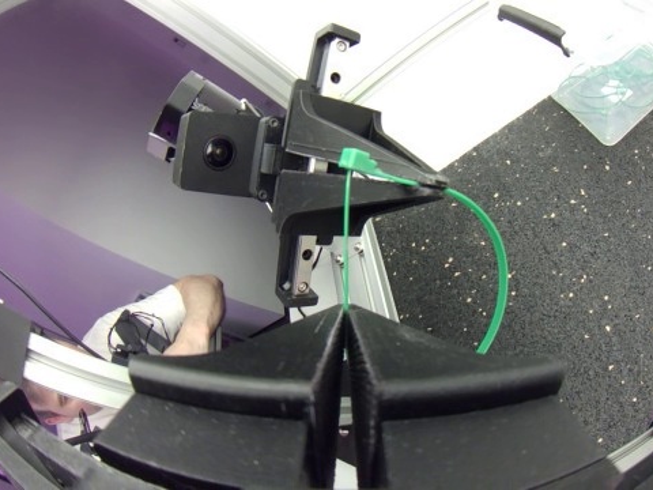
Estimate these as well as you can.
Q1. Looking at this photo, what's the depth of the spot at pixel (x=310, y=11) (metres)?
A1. 0.540

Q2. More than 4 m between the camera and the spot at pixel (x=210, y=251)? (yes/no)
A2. No.

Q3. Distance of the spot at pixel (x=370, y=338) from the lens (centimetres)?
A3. 6.9

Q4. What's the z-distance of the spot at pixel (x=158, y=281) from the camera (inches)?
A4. 54.0

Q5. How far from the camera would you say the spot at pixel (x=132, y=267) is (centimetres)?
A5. 127.4

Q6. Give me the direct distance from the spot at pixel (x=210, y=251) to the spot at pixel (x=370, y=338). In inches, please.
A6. 67.9

